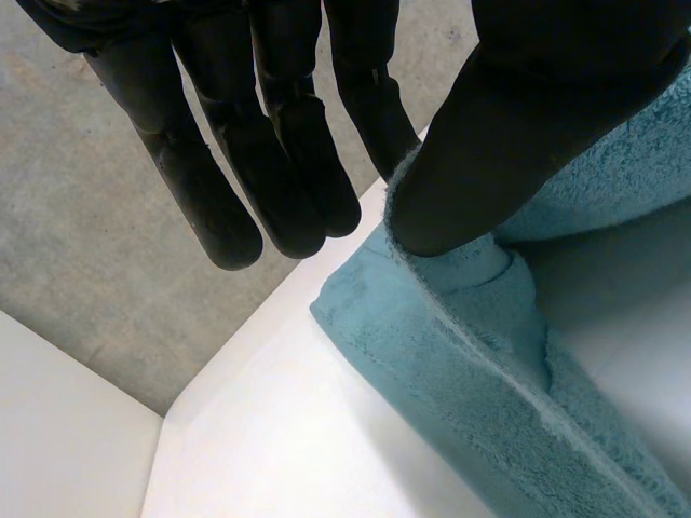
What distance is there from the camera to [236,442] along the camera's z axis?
41.5 cm

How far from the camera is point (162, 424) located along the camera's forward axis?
0.631 m

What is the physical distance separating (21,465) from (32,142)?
407 mm

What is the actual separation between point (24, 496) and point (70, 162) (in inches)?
16.31

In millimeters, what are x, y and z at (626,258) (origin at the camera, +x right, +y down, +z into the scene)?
(141, -2, 211)

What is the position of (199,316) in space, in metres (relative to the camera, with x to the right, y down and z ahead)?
(-0.231, 0.085, 0.664)

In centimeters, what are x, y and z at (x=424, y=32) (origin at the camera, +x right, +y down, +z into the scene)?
(12.9, -37.8, 69.1)

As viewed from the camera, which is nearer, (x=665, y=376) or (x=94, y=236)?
(x=665, y=376)

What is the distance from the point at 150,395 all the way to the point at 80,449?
18.5cm

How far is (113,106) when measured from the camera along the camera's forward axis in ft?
1.921

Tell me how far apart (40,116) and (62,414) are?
39.1 cm

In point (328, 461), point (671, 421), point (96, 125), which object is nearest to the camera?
point (671, 421)

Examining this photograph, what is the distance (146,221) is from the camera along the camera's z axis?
621 mm

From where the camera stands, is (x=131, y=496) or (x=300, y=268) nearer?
(x=131, y=496)

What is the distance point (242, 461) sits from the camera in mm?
380

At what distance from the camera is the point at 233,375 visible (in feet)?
1.809

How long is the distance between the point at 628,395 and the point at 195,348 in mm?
620

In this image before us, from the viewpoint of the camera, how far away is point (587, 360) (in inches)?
7.33

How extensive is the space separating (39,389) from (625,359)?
23.58 inches

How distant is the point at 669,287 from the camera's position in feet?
0.606

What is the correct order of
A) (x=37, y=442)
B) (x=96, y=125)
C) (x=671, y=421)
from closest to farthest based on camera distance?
1. (x=671, y=421)
2. (x=37, y=442)
3. (x=96, y=125)

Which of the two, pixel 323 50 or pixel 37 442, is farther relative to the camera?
pixel 323 50

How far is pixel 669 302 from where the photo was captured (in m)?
0.180
